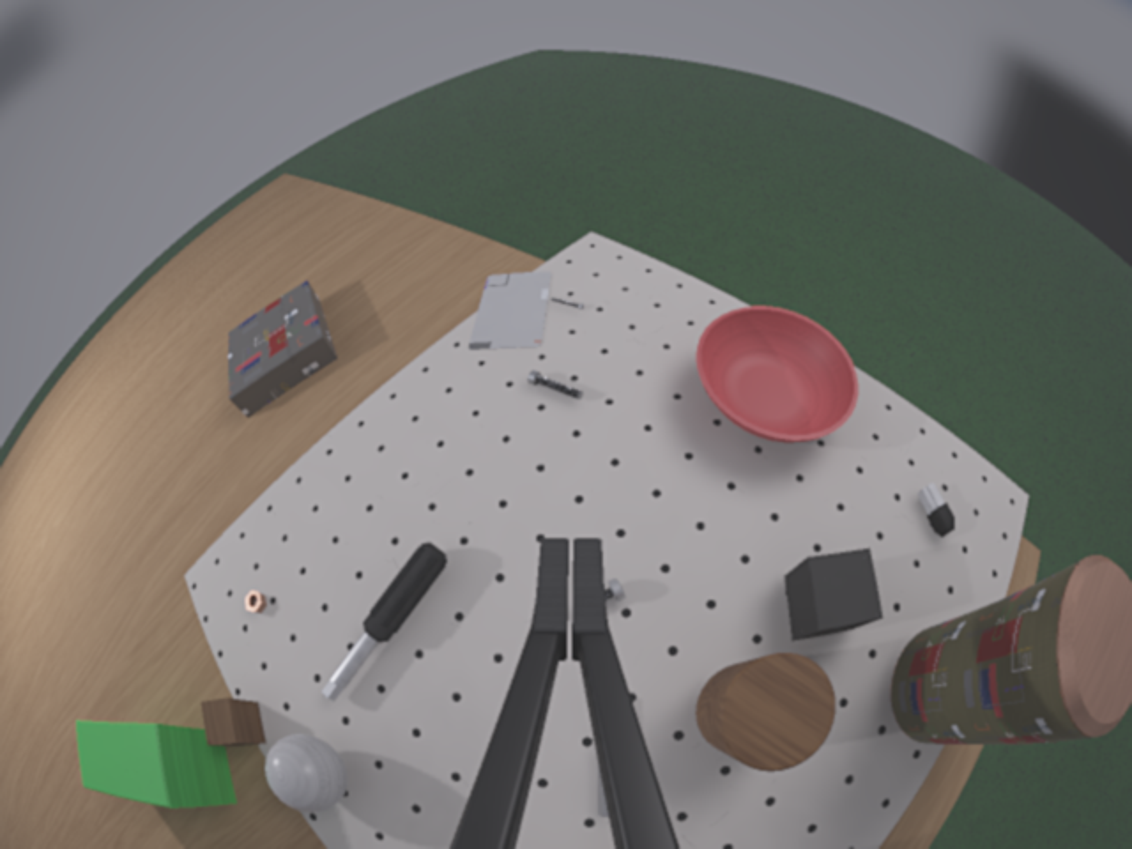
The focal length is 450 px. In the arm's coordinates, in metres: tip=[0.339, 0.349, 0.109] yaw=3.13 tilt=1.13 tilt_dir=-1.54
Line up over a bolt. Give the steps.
Bolt: pixel (614, 591)
Where the gripper would land if lowered vertically: (593, 618)
Error right in the image: about 0.011 m
Error up in the image: about 0.011 m
Image right, in the arm's axes = (cos(yaw), sin(yaw)) = (cos(3.13), sin(3.13)) = (-1.000, 0.012)
Image up, in the arm's axes = (-sin(yaw), cos(yaw)) = (-0.012, -1.000)
Move = error right * image right + error up * image up = 0.011 * (-1.000, 0.012) + 0.011 * (-0.012, -1.000) = (-0.011, -0.011) m
Goal = tip + move = (0.339, 0.349) + (-0.011, -0.011) = (0.328, 0.338) m
Distance to move = sqrt((-0.011)^2 + (-0.011)^2) = 0.016 m
Lined up before the move (within 0.02 m)? 0.016 < 0.02, so yes
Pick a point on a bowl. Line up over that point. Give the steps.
Bowl: pixel (777, 374)
Where the gripper would land if lowered vertically: (593, 618)
Error right in the image: about 0.123 m
Error up in the image: about 0.143 m
Image right, in the arm's axes = (cos(yaw), sin(yaw)) = (cos(3.13), sin(3.13)) = (-1.000, 0.012)
Image up, in the arm's axes = (-sin(yaw), cos(yaw)) = (-0.012, -1.000)
Move = error right * image right + error up * image up = 0.123 * (-1.000, 0.012) + 0.143 * (-0.012, -1.000) = (-0.125, -0.142) m
Goal = tip + move = (0.339, 0.349) + (-0.125, -0.142) = (0.214, 0.207) m
Distance to move = sqrt((-0.125)^2 + (-0.142)^2) = 0.189 m
Lined up before the move (within 0.02 m)? 0.189 >= 0.02, so no
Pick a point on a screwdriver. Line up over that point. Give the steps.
Screwdriver: pixel (390, 612)
Where the gripper would land if lowered vertically: (593, 618)
Error right in the image: about -0.101 m
Error up in the image: about -0.004 m
Image right, in the arm's axes = (cos(yaw), sin(yaw)) = (cos(3.13), sin(3.13)) = (-1.000, 0.012)
Image up, in the arm's axes = (-sin(yaw), cos(yaw)) = (-0.012, -1.000)
Move = error right * image right + error up * image up = -0.101 * (-1.000, 0.012) + (-0.004) * (-0.012, -1.000) = (0.101, 0.003) m
Goal = tip + move = (0.339, 0.349) + (0.101, 0.003) = (0.440, 0.352) m
Distance to move = sqrt(0.101^2 + 0.003^2) = 0.101 m
Lined up before the move (within 0.02 m)? 0.101 >= 0.02, so no
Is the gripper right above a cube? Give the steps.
Cube: pixel (832, 593)
Where the gripper would land if lowered vertically: (593, 618)
Error right in the image: about 0.108 m
Error up in the image: about -0.005 m, after correcting for the viewing angle (in raw pixels, the point is above the landing spot)
Image right, in the arm's axes = (cos(yaw), sin(yaw)) = (cos(3.13), sin(3.13)) = (-1.000, 0.012)
Image up, in the arm's axes = (-sin(yaw), cos(yaw)) = (-0.012, -1.000)
Move = error right * image right + error up * image up = 0.108 * (-1.000, 0.012) + (-0.005) * (-0.012, -1.000) = (-0.108, 0.006) m
Goal = tip + move = (0.339, 0.349) + (-0.108, 0.006) = (0.231, 0.355) m
Distance to move = sqrt((-0.108)^2 + 0.006^2) = 0.108 m
Lined up (within 0.02 m)? 0.108 >= 0.02, so no
